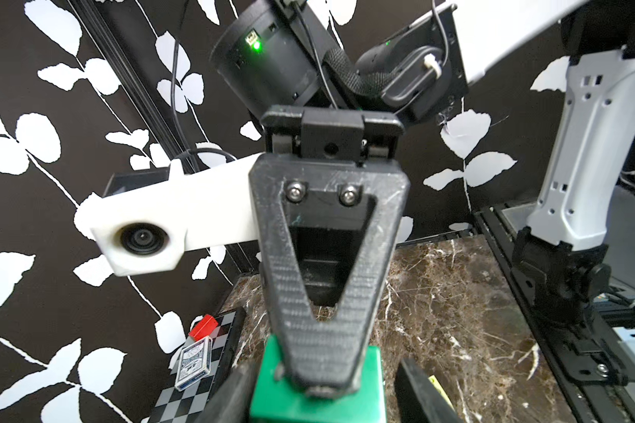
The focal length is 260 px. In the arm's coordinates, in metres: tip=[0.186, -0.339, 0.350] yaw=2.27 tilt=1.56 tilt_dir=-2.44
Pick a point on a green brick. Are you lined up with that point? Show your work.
Green brick: at (318, 413)
Going straight down, the gripper lands at: (322, 370)
Error right in the picture: about 0.008 m
Error up in the picture: about -0.026 m
Picture right, in the arm's axes = (cos(yaw), sin(yaw)) = (cos(2.27), sin(2.27)) = (-0.644, 0.765)
Picture up, in the arm's axes = (-sin(yaw), cos(yaw)) = (-0.765, -0.644)
Move = error right * picture right + error up * picture up = 0.008 * (-0.644, 0.765) + (-0.026) * (-0.765, -0.644) = (0.015, 0.023) m
Goal = tip + move = (0.186, -0.339) + (0.015, 0.023) = (0.201, -0.316) m
Distance to move = sqrt(0.015^2 + 0.023^2) = 0.027 m
Lined up (within 0.02 m)? 0.027 >= 0.02, so no
